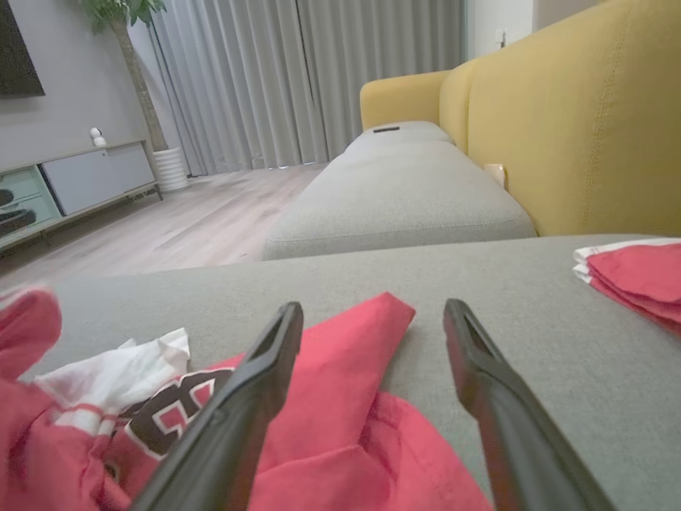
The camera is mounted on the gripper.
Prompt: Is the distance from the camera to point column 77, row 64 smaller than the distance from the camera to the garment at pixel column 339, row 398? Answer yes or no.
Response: no

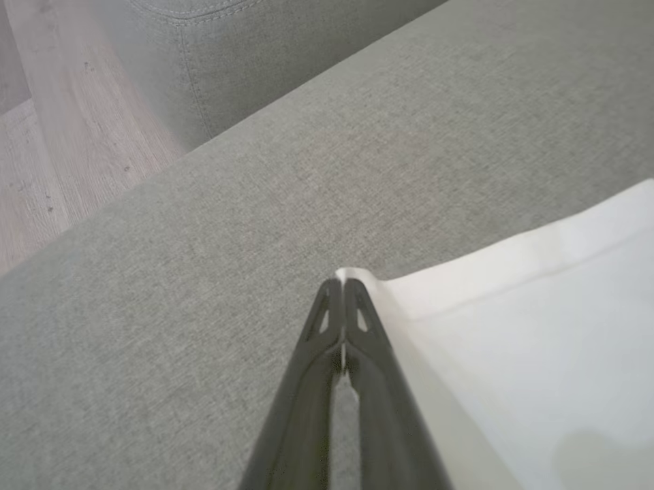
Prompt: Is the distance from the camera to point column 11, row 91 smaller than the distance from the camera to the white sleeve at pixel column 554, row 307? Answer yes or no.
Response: no

